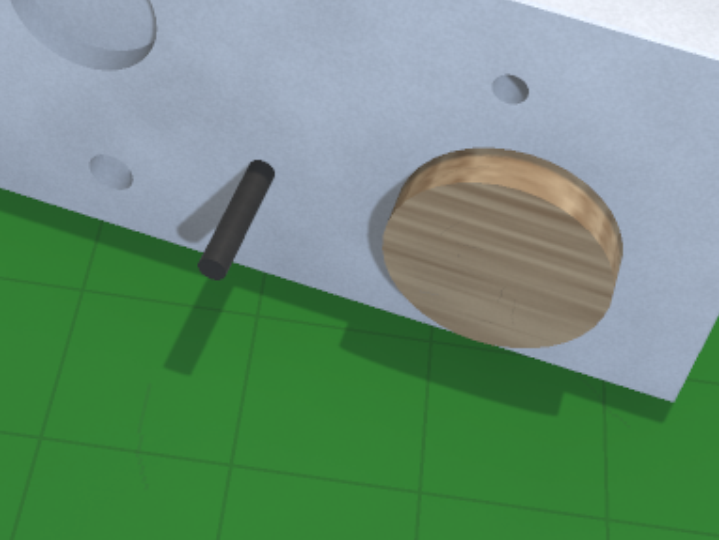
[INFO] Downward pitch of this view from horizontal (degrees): 50
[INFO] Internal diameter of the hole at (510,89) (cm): 0.6
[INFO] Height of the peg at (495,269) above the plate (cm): 0.9
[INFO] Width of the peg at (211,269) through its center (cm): 0.5
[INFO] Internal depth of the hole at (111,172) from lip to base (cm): 0.5
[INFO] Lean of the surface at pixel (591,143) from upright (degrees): 0
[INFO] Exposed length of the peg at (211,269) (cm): 2.6
